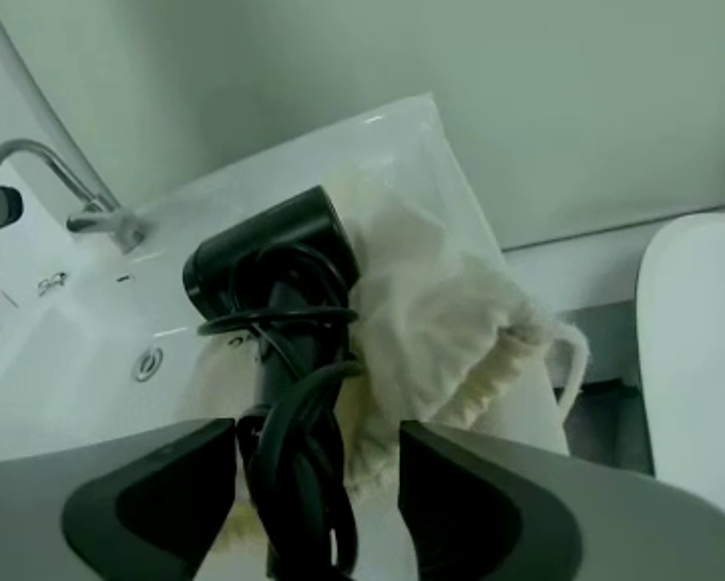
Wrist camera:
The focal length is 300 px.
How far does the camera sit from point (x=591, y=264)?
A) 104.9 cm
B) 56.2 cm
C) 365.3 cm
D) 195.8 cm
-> B) 56.2 cm
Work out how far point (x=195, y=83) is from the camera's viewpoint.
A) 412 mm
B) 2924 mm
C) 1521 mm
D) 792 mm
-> A) 412 mm
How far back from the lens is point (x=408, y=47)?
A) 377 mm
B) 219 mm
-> A) 377 mm
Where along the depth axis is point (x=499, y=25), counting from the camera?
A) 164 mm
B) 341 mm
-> B) 341 mm
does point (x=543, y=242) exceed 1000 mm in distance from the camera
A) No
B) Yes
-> A) No
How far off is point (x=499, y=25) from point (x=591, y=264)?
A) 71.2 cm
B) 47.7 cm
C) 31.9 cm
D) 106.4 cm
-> B) 47.7 cm
